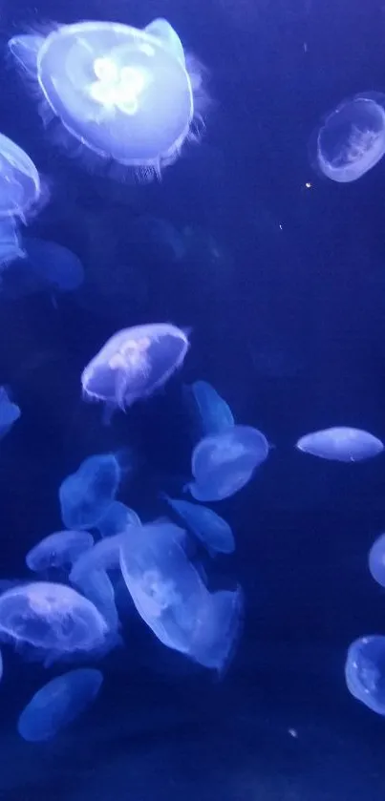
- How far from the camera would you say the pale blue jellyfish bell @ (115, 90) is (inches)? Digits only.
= 52.5
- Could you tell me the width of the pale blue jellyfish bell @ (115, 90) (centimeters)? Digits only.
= 22.0
